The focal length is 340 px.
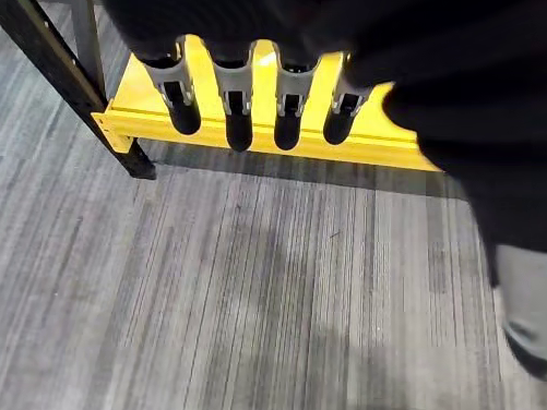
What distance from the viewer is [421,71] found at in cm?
6.6

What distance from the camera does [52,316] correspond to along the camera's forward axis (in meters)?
0.570

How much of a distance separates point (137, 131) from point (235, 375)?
0.407 m

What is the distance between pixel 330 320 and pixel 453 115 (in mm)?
540

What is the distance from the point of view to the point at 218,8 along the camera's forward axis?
0.236 ft

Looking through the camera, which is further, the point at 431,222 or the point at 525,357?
the point at 431,222

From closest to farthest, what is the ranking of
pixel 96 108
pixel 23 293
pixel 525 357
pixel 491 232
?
pixel 491 232 < pixel 525 357 < pixel 96 108 < pixel 23 293

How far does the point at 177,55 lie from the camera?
0.103 meters

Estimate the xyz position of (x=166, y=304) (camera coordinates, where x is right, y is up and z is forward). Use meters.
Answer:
(-0.184, -0.172, 0.576)

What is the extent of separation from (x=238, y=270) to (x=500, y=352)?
1.423 ft

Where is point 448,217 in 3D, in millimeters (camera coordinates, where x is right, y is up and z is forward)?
(313, -23, 628)

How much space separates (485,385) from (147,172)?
0.664 meters

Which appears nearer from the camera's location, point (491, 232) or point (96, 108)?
point (491, 232)

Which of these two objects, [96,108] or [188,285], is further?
[188,285]

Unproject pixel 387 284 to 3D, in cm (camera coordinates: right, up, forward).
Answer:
(19.2, -13.5, 58.6)

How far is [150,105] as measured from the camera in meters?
0.473

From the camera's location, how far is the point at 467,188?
0.264 ft

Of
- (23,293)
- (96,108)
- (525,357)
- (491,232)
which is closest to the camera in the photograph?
(491,232)

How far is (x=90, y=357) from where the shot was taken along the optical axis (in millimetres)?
547

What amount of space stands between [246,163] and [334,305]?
12.28 inches

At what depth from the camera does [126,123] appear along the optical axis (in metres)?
0.484

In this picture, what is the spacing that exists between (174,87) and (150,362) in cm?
53.6

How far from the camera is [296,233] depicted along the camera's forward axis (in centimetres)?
61.8
